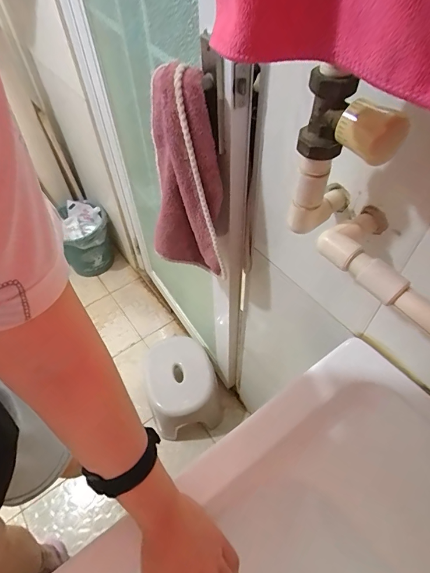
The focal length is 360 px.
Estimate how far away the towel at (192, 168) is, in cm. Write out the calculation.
Endpoints: (183, 63), (190, 264)
Actual size ≈ 33.1 cm
Apparent size = √((190 − 183)² + (264 − 63)²) = 201 px
Distance from the camera = focal length × actual size ÷ apparent size = 360 × 33.1 ÷ 201 = 59.3 cm
